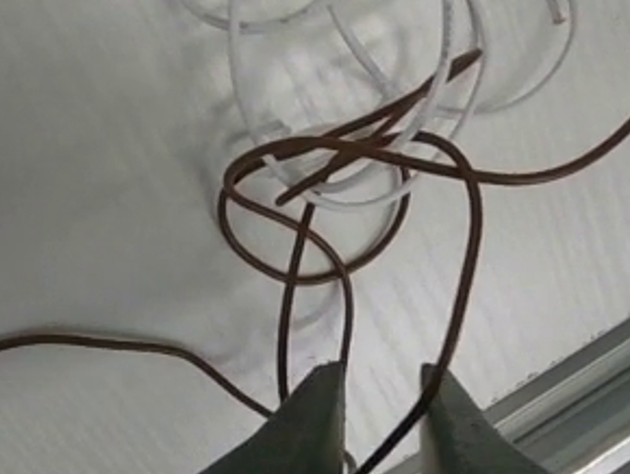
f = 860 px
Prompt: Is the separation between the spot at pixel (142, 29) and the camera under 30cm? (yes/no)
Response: Yes.

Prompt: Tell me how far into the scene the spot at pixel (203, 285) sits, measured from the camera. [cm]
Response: 17.7cm.

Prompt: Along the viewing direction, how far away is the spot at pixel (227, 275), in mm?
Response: 177mm.

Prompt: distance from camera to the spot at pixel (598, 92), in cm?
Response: 19.2cm.

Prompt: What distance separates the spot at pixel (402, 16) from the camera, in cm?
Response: 16.9cm.

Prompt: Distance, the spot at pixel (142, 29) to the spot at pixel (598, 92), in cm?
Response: 10.2cm.

